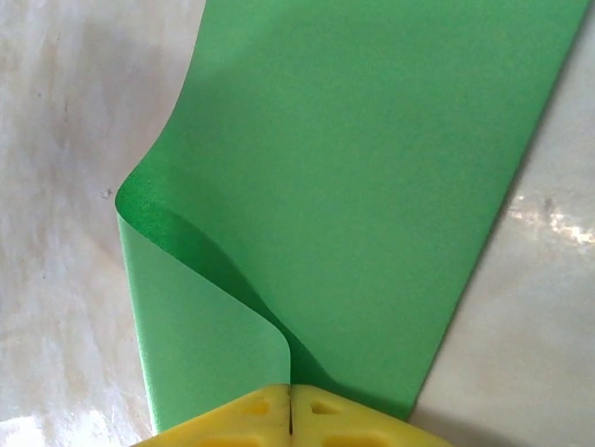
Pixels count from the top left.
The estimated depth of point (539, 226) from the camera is 7cm.
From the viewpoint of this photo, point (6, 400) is 23cm away.
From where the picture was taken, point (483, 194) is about 8cm away.
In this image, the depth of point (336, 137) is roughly 10cm.
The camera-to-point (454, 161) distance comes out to 8cm.
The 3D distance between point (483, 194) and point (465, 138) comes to 1cm.
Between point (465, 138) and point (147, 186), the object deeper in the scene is point (147, 186).
